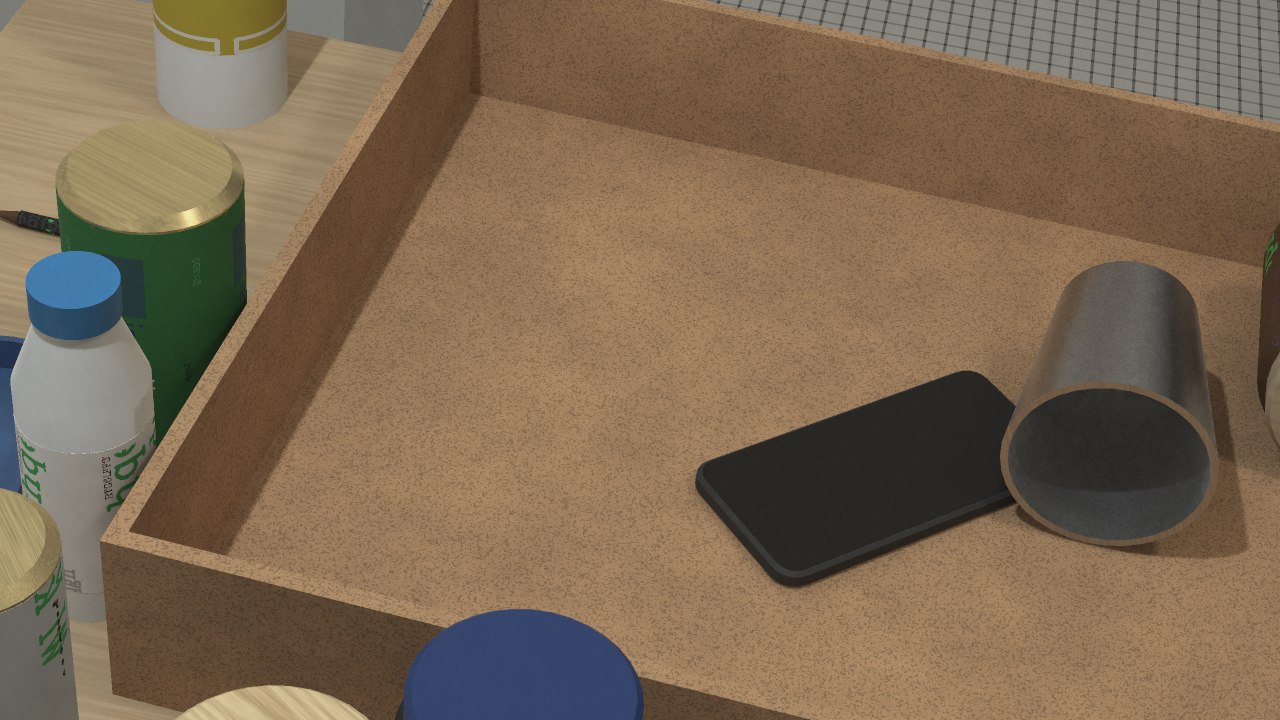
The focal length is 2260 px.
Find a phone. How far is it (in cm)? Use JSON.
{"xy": [865, 478], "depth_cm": 88.0}
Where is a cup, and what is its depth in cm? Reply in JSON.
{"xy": [1115, 436], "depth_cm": 90.7}
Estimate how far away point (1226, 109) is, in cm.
250.9
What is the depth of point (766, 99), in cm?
103.2
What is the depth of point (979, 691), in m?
0.812
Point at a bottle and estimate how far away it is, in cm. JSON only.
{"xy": [81, 412], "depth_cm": 73.8}
